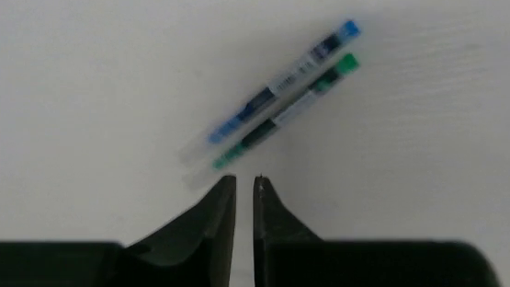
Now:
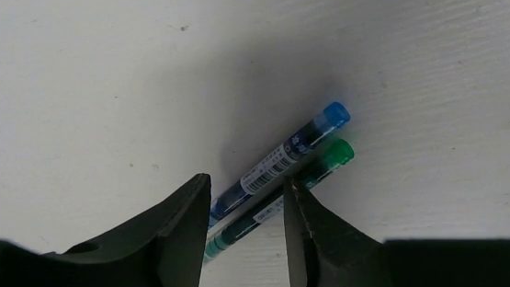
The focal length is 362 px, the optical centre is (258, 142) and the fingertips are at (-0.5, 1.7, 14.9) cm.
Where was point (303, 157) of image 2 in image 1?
[323, 63]
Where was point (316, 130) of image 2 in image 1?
[336, 40]
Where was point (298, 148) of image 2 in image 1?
[320, 54]
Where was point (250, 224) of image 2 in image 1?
[269, 129]
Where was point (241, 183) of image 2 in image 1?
[270, 86]
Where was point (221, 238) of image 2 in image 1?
[241, 144]
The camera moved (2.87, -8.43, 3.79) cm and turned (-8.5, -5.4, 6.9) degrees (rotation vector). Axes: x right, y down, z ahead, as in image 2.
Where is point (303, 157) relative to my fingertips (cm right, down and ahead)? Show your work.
In image 1: (323, 63)
Lens distortion: small
With the camera's turn undone = (323, 63) rotated by (8.5, 5.4, -6.9) degrees = (349, -8)
Shift in y = -8 − 157 = -165 px
Pixels from centre = -8 − 142 = -150 px
Depth = (focal length × move down − pixels from centre × move ahead) / shift = (362 × (-8.43) − (-150) × 3.79) / (-165) = (-3051.66 − (-568.5)) / (-165) = -2483.16 / (-165) = 15.0 cm
Right of the camera = (x − centre x) × depth / focal length = (303 − 258) × 15.0 / 362 = 1.9 cm
Down from the camera = (y − centre y) × depth / focal length = (157 − 142) × 15.0 / 362 = 0.6 cm
From the fingertips = (right, down, depth) − fingertips = (1.9, 0.6, 15.0) − (-0.5, 1.7, 14.9) = (2.4, -1.1, 0.1) cm
If I closed now, would that point be between the fingertips? maybe
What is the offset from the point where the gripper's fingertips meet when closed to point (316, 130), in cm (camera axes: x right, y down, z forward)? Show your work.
In image 1: (336, 40)
Lens distortion: small
With the camera's turn undone = (336, 40) rotated by (8.5, 5.4, -6.9) degrees = (361, -36)
Shift in y = -36 − 130 = -166 px
Pixels from centre = -36 − 142 = -178 px
Depth = (focal length × move down − pixels from centre × move ahead) / shift = (362 × (-8.43) − (-178) × 3.79) / (-166) = (-3051.66 − (-674.62)) / (-166) = -2377.04 / (-166) = 14.3 cm
Right of the camera = (x − centre x) × depth / focal length = (316 − 258) × 14.3 / 362 = 2.3 cm
Down from the camera = (y − centre y) × depth / focal length = (130 − 142) × 14.3 / 362 = -0.5 cm
From the fingertips = (right, down, depth) − fingertips = (2.3, -0.5, 14.3) − (-0.5, 1.7, 14.9) = (2.8, -2.2, -0.6) cm
If I closed now, would that point be between the fingertips? no
